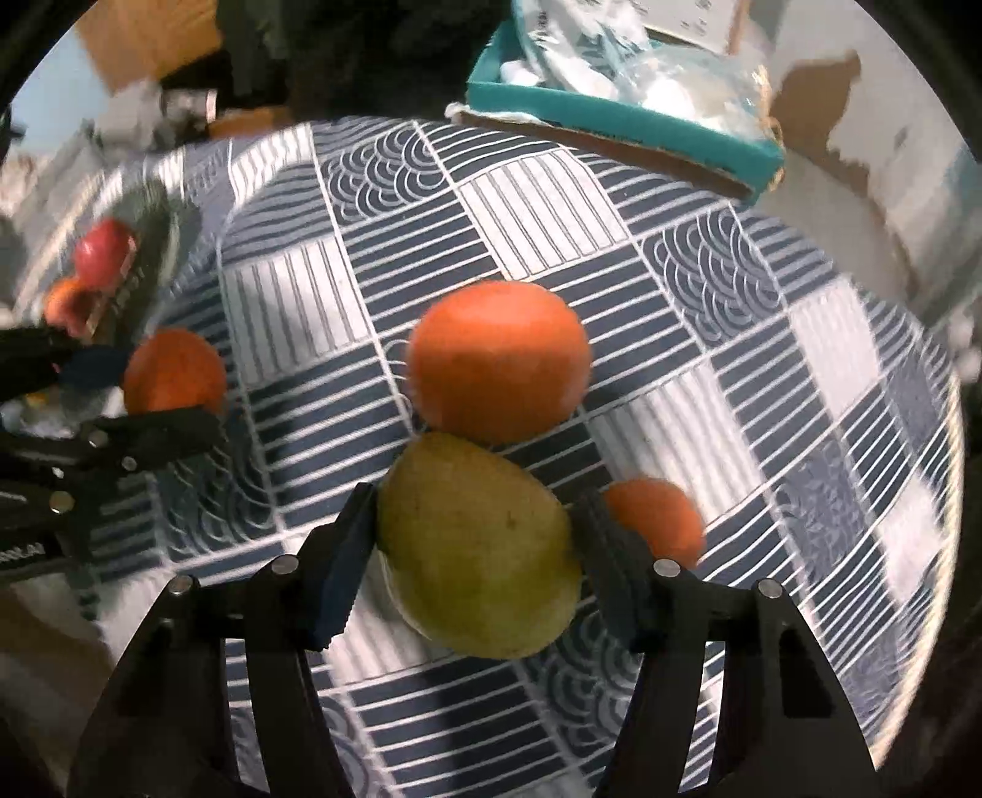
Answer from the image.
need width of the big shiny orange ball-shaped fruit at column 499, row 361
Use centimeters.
roughly 5.9 cm
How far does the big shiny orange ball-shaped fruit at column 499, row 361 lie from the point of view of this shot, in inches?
roughly 4.2 in
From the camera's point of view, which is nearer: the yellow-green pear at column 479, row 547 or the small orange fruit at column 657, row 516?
the yellow-green pear
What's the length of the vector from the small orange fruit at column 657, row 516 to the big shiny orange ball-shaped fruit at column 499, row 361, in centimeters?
roughly 7.5 cm
